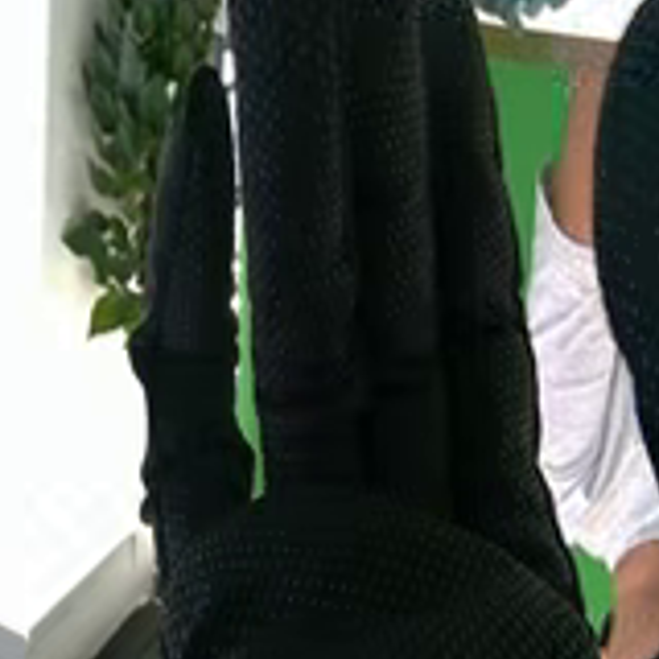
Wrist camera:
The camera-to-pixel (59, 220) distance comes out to two hundred nineteen centimetres.
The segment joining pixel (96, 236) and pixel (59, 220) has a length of sixteen centimetres.
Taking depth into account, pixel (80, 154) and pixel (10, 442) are eighty-four centimetres apart.
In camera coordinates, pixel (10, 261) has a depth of two hundred nineteen centimetres.
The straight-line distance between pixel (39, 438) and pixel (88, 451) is thirty centimetres.
